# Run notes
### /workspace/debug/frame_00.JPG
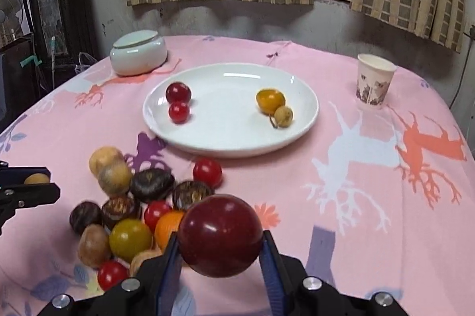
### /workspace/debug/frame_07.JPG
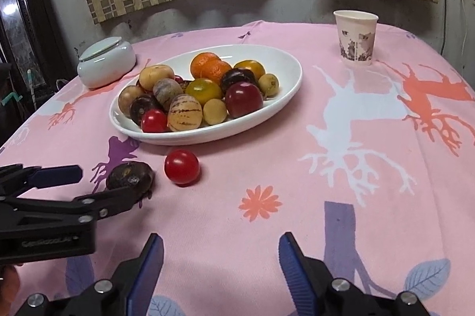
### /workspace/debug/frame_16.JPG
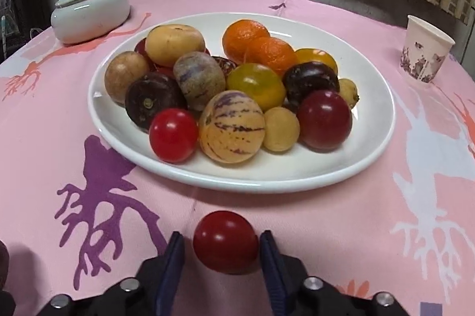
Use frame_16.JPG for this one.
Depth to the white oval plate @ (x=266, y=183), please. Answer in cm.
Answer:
approx. 11.1 centimetres
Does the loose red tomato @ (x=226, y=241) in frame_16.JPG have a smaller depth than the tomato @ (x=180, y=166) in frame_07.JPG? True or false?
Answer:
true
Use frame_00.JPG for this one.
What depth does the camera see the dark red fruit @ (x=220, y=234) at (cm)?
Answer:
approx. 9.5 centimetres
